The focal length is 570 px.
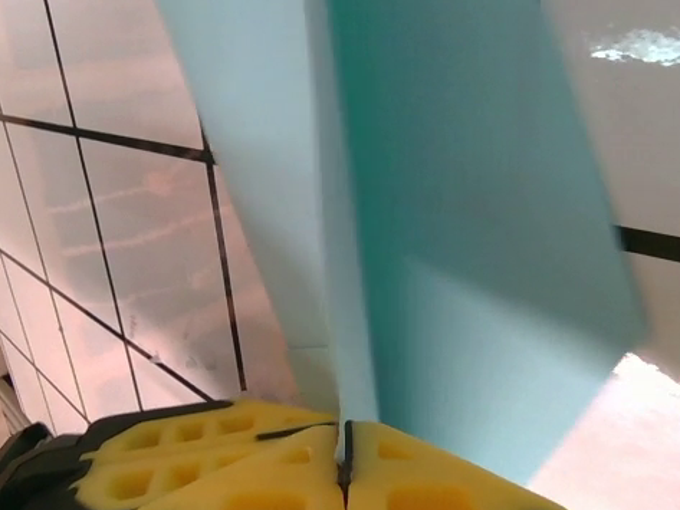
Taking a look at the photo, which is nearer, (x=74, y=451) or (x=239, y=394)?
(x=74, y=451)

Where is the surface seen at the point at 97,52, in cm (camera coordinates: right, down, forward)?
(-8.7, -7.2, 19.9)

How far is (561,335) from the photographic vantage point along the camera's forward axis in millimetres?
104

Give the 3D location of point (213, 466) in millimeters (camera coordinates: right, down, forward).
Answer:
(-29, 48, 130)

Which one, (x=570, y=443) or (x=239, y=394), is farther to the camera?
(x=239, y=394)

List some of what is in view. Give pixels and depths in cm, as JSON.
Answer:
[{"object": "folded layers", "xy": [449, 184], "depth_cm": 11.1}]

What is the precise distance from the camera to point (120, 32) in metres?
0.183

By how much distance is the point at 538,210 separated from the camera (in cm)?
9.9

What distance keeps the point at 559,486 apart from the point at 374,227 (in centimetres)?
6.6

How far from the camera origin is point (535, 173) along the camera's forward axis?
0.320 feet

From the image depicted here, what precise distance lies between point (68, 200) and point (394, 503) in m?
0.249

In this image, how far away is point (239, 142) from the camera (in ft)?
0.510

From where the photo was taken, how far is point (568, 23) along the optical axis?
8.6 cm

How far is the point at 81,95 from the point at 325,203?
0.137 meters

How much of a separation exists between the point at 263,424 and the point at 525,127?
0.098 meters

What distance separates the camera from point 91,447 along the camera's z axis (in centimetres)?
14.4

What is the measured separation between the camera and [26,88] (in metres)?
0.262

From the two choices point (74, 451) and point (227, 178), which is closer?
point (74, 451)
